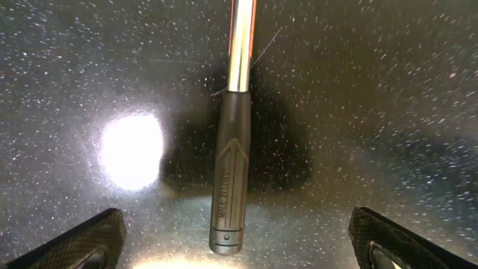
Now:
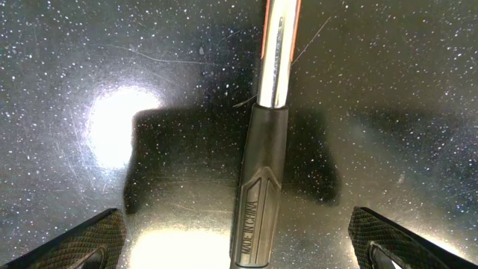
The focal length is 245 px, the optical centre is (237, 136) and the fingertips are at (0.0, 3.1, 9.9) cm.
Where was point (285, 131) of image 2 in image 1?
[249, 111]
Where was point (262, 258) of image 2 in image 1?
[235, 223]
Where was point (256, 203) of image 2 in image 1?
[228, 170]
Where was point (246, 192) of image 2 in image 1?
[220, 161]
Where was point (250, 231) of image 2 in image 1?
[224, 195]
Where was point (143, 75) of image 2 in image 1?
[142, 71]
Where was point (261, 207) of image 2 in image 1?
[231, 173]
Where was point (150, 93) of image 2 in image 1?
[147, 84]
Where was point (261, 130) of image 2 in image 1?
[229, 109]
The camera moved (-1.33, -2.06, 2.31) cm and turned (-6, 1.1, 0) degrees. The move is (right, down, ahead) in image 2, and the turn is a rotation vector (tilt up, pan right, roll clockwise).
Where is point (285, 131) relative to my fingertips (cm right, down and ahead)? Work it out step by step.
Same point in image 1: (249, 111)
Lens distortion: small
Corrected for the turn = (249, 111) rotated by (6, -1.1, 0) degrees = (244, 85)
Parallax in y = 85 - 131 = -46 px
Pixels from centre = 85 - 136 = -51 px
Depth = (focal length * move down - pixels from centre * move ahead) / parallax = (245 * (-2.06) - (-51) * 2.31) / (-46) = (-504.7 - (-117.81)) / (-46) = -386.89 / (-46) = 8.4 cm
Right of the camera = (x - centre x) * depth / focal length = (285 - 237) * 8.4 / 245 = 1.6 cm
Down from the camera = (y - centre y) * depth / focal length = (131 - 136) * 8.4 / 245 = -0.2 cm
Offset = (right, down, depth) - fingertips = (1.6, -0.2, 8.4) - (0.0, 3.1, 9.9) = (1.6, -3.3, -1.5) cm
Would closing now pinch that exact spot? no
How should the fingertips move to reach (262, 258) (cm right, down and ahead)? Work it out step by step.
Same point in image 1: (235, 223)
Lens distortion: small
Corrected for the turn = (235, 223) rotated by (6, -1.1, 0) degrees = (230, 195)
Parallax in y = 195 - 258 = -63 px
Pixels from centre = 195 - 136 = 59 px
Depth = (focal length * move down - pixels from centre * move ahead) / parallax = (245 * (-2.06) - 59 * 2.31) / (-63) = (-504.7 - 136.29) / (-63) = -640.99 / (-63) = 10.2 cm
Right of the camera = (x - centre x) * depth / focal length = (262 - 237) * 10.2 / 245 = 1.0 cm
Down from the camera = (y - centre y) * depth / focal length = (258 - 136) * 10.2 / 245 = 5.1 cm
Offset = (right, down, depth) - fingertips = (1.0, 5.1, 10.2) - (0.0, 3.1, 9.9) = (1.0, 2.0, 0.3) cm
Would closing now pinch that exact spot? no
